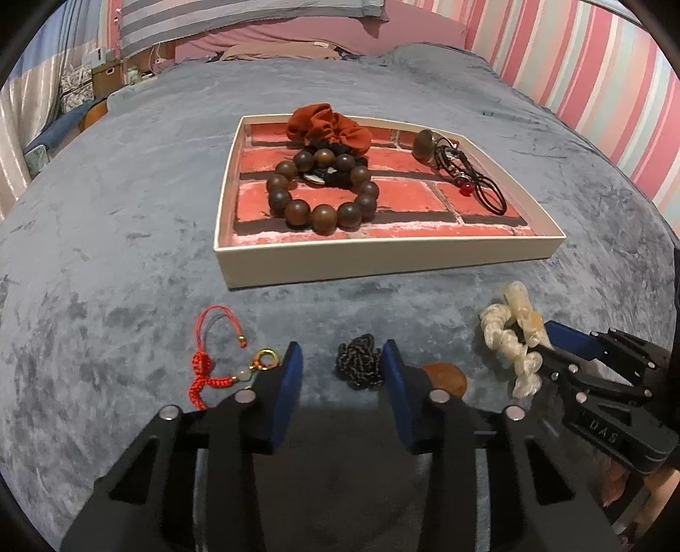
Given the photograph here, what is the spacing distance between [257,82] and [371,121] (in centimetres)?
46.9

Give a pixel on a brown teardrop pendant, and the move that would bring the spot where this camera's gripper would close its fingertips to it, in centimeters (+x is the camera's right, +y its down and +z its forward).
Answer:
[446, 376], offset (5.8, 1.8, -0.4)

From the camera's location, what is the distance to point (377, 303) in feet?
0.529

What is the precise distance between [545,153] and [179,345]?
772 mm

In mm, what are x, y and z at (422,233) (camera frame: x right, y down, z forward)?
(69, -38, 211)

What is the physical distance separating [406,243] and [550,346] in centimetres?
12.3

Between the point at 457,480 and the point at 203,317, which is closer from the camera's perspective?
the point at 457,480

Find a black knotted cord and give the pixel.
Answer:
[359,367]

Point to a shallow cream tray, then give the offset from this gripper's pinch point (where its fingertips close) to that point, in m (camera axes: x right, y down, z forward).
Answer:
[383,259], offset (0.026, -0.046, 0.030)

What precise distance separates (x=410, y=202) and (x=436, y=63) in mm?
1270

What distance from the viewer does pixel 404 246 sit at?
0.505ft

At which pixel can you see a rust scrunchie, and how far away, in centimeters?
[327,128], 25.3 centimeters

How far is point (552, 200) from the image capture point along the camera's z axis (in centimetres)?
34.2

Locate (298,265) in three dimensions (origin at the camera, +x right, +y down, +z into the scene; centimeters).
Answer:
(-2.4, -0.8, 14.7)

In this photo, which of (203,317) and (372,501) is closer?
(372,501)

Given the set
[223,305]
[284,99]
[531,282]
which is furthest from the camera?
[284,99]

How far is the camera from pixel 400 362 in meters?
0.101

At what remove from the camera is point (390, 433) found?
11.4 cm

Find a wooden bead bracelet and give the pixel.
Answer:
[323, 191]

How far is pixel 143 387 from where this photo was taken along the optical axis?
104 millimetres

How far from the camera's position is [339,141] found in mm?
263

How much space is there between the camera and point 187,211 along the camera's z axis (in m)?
0.190

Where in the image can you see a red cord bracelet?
(204, 372)
